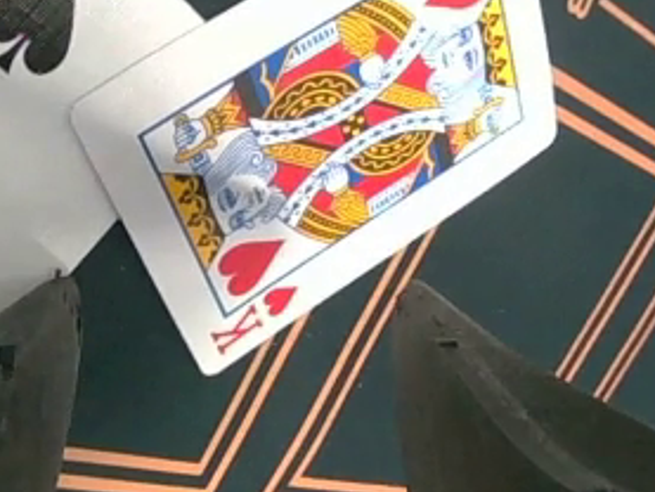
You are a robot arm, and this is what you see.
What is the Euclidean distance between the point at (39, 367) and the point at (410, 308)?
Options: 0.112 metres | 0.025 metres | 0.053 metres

0.053 metres

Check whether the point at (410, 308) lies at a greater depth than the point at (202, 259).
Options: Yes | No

No

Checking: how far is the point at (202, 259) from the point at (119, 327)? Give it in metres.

0.018 metres.

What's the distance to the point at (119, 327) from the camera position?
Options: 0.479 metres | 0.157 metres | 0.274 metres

0.157 metres

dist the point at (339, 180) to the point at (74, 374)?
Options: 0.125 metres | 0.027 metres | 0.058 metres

0.058 metres

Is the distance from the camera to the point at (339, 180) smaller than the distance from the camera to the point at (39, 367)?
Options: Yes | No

No

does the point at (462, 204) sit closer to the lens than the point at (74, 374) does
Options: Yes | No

No

